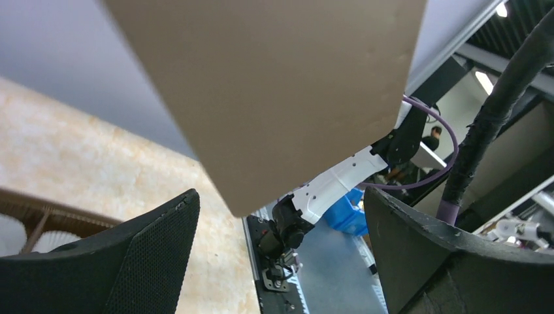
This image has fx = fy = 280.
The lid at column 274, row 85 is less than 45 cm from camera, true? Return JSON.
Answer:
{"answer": true}
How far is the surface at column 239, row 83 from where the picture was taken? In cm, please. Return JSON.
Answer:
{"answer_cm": 18.9}
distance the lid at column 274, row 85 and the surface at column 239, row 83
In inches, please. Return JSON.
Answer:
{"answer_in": 1.1}
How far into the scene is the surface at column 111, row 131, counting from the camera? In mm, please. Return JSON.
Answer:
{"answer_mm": 617}
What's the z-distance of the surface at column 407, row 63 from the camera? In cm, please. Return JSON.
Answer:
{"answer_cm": 24.9}
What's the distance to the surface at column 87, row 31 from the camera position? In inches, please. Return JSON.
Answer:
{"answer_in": 22.2}
